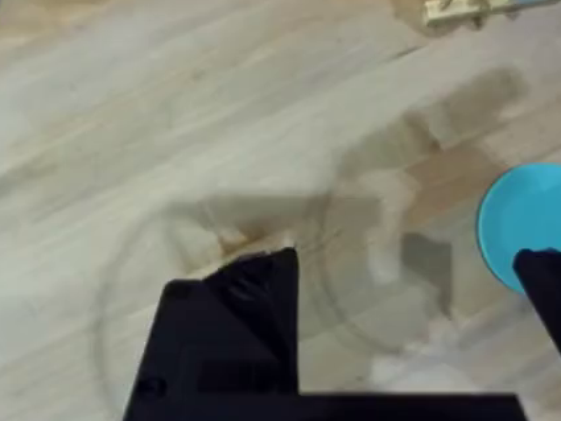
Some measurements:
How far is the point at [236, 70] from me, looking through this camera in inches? 16.0 inches
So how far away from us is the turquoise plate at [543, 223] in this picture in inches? 15.8 inches
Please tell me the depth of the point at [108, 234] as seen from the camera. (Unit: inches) 15.3 inches
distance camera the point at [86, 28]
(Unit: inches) 15.9 inches
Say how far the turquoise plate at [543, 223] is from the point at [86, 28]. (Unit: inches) 16.3 inches
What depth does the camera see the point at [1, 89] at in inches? 15.6 inches
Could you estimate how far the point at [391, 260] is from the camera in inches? 15.7 inches
